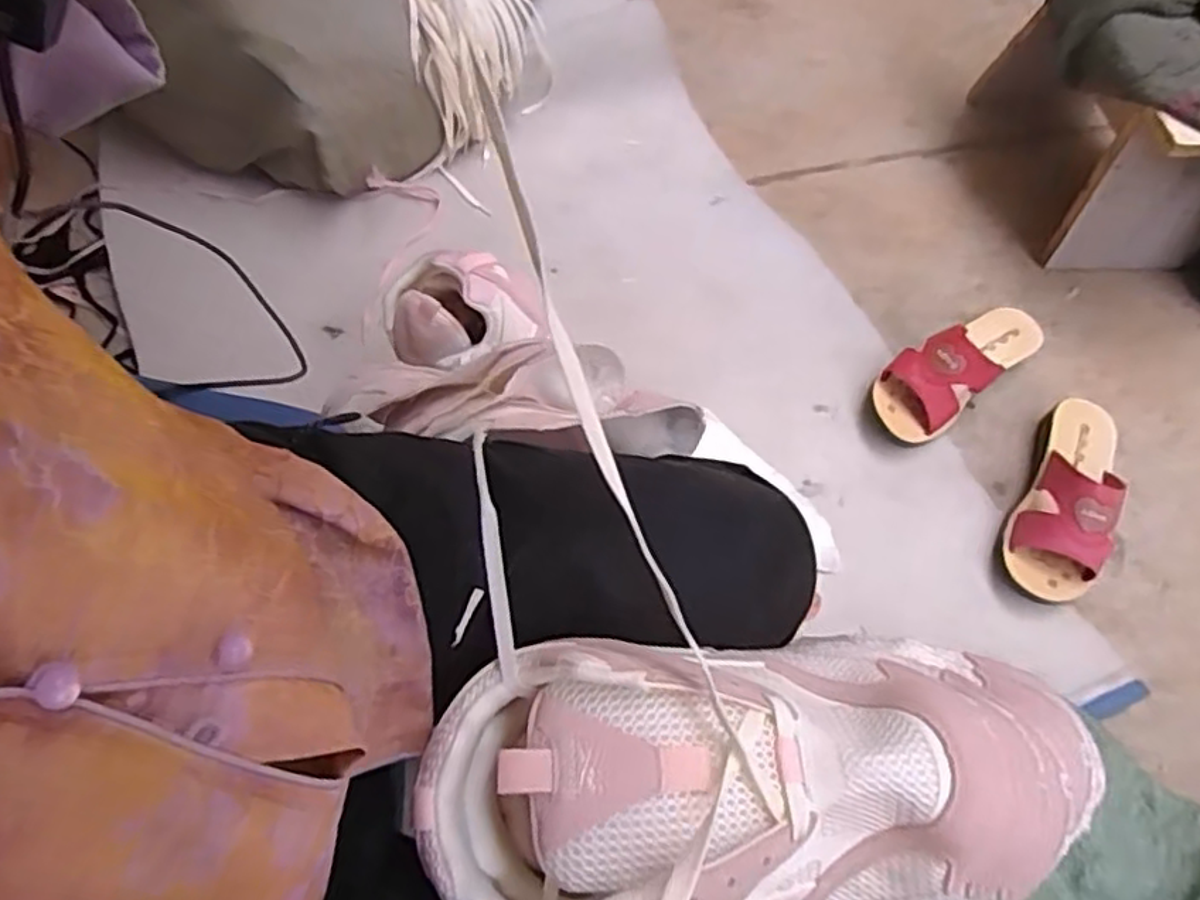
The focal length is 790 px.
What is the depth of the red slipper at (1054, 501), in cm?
79.3
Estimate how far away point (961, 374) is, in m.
0.831
